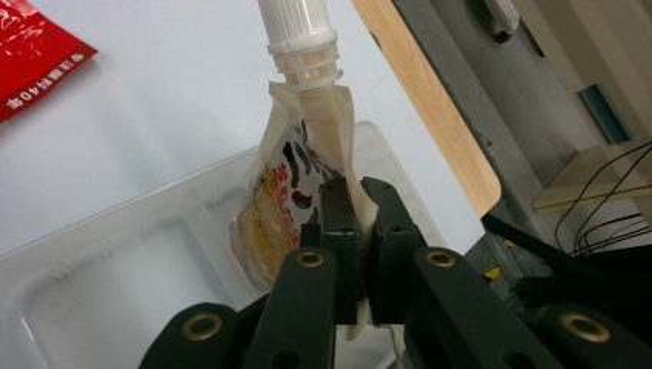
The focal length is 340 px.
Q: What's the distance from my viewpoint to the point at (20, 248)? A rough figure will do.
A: 18cm
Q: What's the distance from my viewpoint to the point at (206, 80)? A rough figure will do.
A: 27cm
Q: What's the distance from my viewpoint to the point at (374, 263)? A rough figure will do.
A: 8cm
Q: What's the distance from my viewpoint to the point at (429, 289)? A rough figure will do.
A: 6cm
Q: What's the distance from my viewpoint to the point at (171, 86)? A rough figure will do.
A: 26cm
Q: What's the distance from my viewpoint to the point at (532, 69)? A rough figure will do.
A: 169cm
